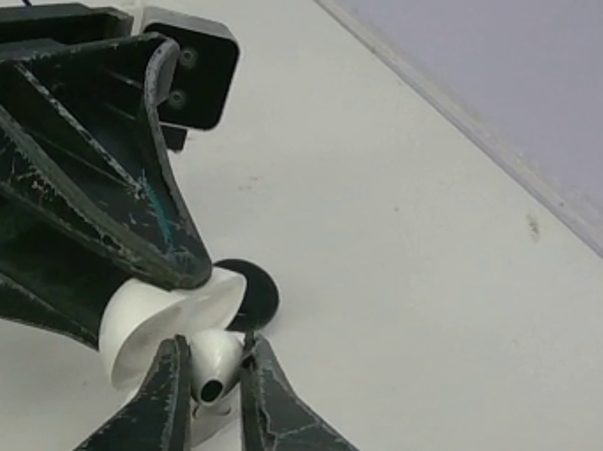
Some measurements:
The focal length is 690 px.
Operator: What's the horizontal offset of the black disc at (261, 296) from the tool tip in this view?
Robot: 2.2 cm right.
Operator: What's the along-axis gap between the gripper tips and the black disc at (261, 296)?
Robot: 16.4 cm.
